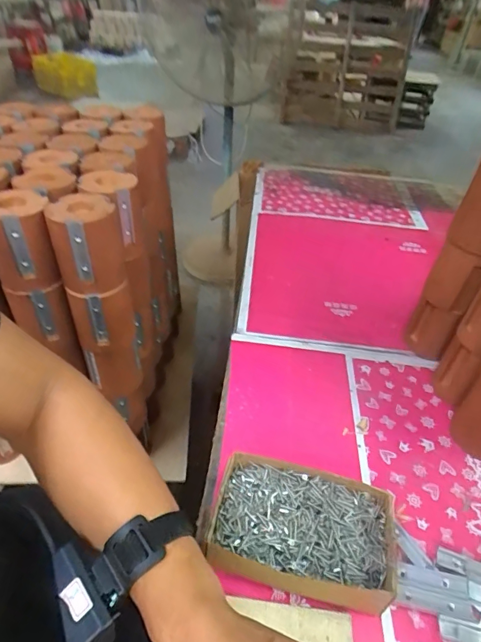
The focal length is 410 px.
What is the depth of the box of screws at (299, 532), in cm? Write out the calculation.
Edges: (214, 509), (396, 560)
Real size ≈ 19.1 cm
Size in the image = √((396 − 214)² + (560 − 509)²) = 189 px
Distance = focal length × real size ÷ size in the image = 410 × 19.1 ÷ 189 = 41.4 cm
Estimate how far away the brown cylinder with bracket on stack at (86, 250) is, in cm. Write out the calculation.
Edges: (75, 193), (102, 294)
Real size ≈ 13.1 cm
Size in the image = √((102 − 75)² + (294 − 193)²) = 105 px
Distance = focal length × real size ÷ size in the image = 410 × 13.1 ÷ 105 = 51.2 cm
